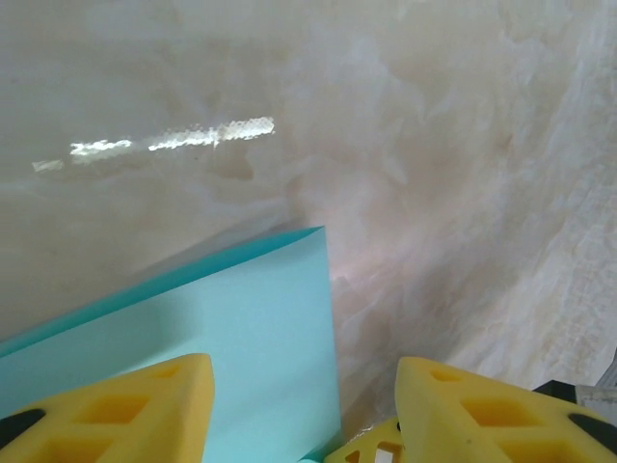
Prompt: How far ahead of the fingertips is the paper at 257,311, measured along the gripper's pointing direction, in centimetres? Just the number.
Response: 2.9

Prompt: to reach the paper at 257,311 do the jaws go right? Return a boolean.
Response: False

